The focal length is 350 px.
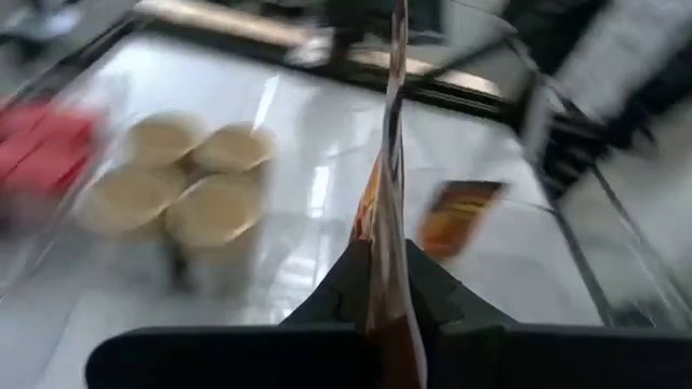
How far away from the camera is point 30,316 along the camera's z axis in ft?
0.91

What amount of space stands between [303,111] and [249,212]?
333 mm

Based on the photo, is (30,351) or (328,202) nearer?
(30,351)

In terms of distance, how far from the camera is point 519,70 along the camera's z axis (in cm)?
66.9

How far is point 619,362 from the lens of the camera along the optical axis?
0.04 meters

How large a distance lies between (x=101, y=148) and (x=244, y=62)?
357mm

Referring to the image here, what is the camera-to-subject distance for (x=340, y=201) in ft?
1.46

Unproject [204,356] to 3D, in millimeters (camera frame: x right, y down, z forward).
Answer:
(-14, 15, 34)

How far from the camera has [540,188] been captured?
0.57 metres

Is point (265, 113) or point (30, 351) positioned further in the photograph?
point (265, 113)

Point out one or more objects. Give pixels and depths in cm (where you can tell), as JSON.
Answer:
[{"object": "jars", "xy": [185, 178], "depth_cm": 26.5}, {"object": "held packet", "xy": [386, 217]}]

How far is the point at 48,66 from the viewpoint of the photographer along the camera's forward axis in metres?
0.46

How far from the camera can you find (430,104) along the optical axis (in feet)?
2.20

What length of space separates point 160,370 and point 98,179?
263 millimetres

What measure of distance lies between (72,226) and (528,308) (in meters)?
0.49

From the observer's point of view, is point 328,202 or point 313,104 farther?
point 313,104

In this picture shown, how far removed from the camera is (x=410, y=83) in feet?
2.17

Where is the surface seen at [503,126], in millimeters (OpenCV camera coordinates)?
(303, -139, 682)
